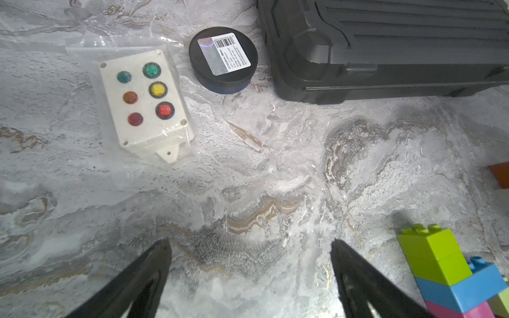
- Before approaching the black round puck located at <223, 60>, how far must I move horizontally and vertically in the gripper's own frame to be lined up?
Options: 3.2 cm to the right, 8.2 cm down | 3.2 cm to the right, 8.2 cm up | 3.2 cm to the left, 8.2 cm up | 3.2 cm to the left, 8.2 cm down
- 3.2 cm to the left, 8.2 cm up
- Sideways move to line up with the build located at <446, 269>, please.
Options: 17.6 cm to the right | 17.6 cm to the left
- 17.6 cm to the right
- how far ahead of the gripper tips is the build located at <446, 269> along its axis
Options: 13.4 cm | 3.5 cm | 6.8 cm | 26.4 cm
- 3.5 cm
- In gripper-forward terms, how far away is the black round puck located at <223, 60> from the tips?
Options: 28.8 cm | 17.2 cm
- 17.2 cm
